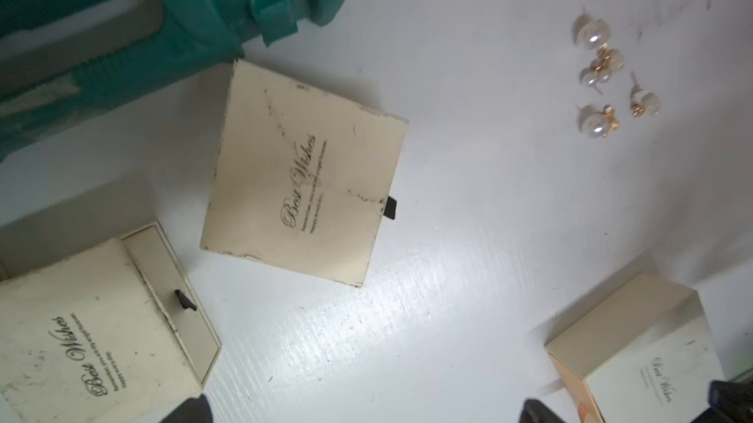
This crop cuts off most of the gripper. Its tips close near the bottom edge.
For alignment with the earrings, how should the TCP move across and up or down in its own frame? Answer in cm. Answer in a sentence.

Move 13.6 centimetres to the right and 8.1 centimetres up to align with the earrings.

Give me the in-plane correction for aiming the gripper at the case. Answer in cm. Answer in a sentence.

Shift it 2.6 centimetres to the left and 4.7 centimetres up.

What advance is still needed to bring the fingertips level with the earrings? Answer in cm. Tell me briefly.

13.8 centimetres ahead.

How far from the camera would you say the case is? Answer in cm. Tell me briefly.

14.0 centimetres from the camera.

